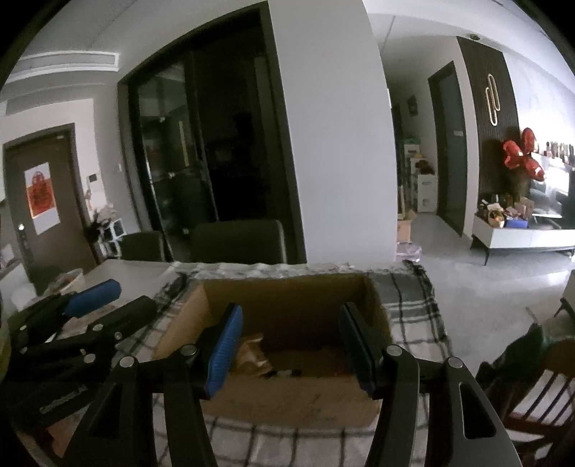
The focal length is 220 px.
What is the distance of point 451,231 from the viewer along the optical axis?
2245 mm

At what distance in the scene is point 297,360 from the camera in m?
0.322

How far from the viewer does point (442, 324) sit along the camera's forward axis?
0.316 m

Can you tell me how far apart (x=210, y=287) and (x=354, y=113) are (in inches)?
46.31

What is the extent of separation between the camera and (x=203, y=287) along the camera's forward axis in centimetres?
29.9

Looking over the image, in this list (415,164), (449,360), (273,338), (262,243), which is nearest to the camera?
(449,360)

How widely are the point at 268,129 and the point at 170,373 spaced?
4.921ft

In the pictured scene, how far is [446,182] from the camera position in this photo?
97.57 inches

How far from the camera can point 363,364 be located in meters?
0.075

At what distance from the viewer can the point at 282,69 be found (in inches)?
38.73

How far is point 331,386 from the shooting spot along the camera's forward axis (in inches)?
5.67

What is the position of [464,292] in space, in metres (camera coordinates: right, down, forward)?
(1.319, 0.344, 1.288)

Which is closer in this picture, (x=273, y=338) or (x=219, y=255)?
(x=273, y=338)

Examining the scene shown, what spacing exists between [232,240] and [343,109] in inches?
36.74

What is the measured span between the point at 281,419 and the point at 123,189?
2.268 meters

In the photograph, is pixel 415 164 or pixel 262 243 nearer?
pixel 262 243

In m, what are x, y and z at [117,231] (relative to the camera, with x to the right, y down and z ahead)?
(-1.737, -0.164, 1.717)

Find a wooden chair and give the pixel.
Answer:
(532, 395)
